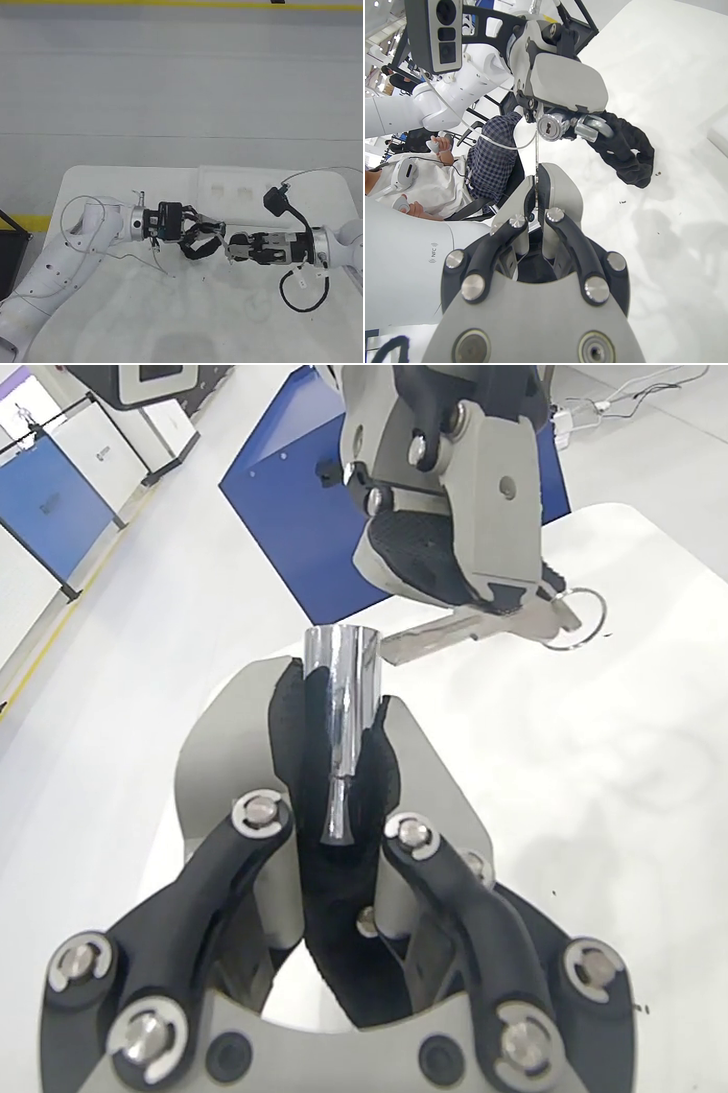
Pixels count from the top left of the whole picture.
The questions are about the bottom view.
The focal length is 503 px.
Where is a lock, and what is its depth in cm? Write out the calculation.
Location: (347, 712)
Opposite edges: (342, 625), (342, 844)
Size in the image = 844 − 625 = 219 px
Actual size ≈ 5.0 cm
Depth = focal length × actual size ÷ size in the image = 503 × 5.0 ÷ 219 = 11.5 cm
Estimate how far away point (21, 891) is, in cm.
176.0
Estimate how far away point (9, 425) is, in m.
5.250
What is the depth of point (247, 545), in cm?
297.5
